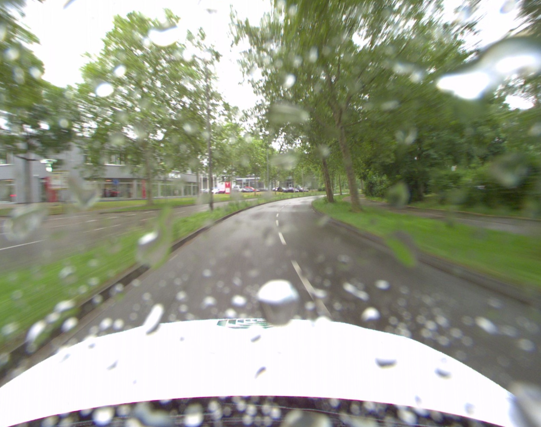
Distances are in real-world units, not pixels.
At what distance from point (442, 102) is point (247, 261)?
11.7 metres

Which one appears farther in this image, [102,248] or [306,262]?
[306,262]

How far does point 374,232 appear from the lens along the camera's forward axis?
11.9 m

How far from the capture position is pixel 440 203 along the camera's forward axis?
25.5 meters

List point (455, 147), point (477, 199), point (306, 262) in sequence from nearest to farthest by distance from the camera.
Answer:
point (306, 262), point (477, 199), point (455, 147)

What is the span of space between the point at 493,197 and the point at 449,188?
404 centimetres

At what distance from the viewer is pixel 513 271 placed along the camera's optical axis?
5848mm

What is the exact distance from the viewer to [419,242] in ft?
29.8

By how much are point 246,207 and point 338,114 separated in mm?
13041

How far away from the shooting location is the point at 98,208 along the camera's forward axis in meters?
31.4

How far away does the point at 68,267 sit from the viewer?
4801 millimetres

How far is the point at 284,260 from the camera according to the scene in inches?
298

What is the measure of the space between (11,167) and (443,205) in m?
45.4

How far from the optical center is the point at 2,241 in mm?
9723

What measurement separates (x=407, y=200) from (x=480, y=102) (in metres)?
10.0

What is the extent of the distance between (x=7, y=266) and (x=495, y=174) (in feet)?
70.1

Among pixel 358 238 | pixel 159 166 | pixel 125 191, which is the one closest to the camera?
pixel 358 238

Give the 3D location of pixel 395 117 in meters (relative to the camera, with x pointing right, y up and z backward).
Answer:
(6.61, 5.13, -18.45)

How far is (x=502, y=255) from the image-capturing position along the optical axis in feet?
22.0

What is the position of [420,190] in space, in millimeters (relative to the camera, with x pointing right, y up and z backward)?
(12959, 2039, -30693)

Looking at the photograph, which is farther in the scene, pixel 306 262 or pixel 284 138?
pixel 284 138

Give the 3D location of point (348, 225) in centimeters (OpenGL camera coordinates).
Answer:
(328, -50, -1484)

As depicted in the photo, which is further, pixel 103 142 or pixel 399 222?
pixel 103 142
